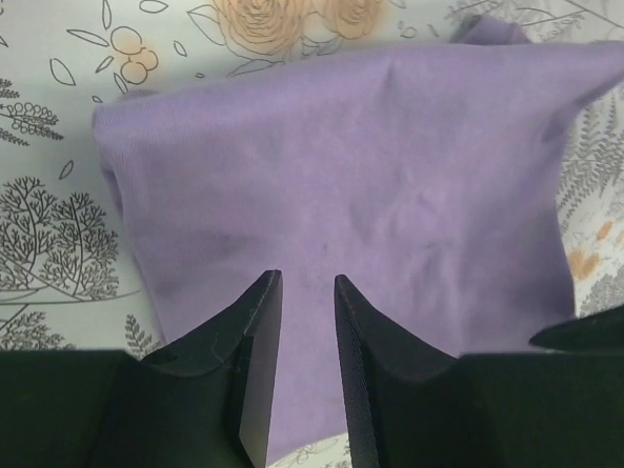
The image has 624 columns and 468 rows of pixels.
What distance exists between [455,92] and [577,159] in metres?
0.187

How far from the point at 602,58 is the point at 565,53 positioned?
2.6 cm

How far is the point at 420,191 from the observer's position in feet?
0.711

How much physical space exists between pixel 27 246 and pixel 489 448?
0.526ft

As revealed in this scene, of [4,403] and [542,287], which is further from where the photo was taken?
[542,287]

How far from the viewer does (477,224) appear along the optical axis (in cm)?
24.7

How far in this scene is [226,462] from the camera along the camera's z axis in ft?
0.229

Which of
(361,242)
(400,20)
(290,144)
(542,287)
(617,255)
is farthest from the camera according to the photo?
(617,255)

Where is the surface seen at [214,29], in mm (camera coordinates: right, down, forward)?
(-35, -73, 145)

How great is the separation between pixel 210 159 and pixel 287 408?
0.494 feet

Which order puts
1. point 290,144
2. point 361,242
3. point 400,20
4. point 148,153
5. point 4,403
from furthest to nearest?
point 361,242
point 400,20
point 290,144
point 148,153
point 4,403

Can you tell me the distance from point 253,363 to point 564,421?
65mm

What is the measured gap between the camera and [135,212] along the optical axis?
0.138 meters

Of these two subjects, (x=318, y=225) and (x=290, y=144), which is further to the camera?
(x=318, y=225)

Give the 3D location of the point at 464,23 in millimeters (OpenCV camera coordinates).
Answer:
(75, -104, 202)

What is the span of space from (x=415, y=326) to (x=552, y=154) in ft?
0.449

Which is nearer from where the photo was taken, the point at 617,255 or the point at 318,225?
the point at 318,225

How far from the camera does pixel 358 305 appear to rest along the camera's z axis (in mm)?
108

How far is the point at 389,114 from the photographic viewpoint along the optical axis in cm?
17.6

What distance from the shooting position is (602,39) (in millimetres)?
266

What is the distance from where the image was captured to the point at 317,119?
0.158 metres

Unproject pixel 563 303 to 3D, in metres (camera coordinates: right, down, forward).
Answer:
(0.162, 0.045, 0.265)

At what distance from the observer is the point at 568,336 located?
0.193m
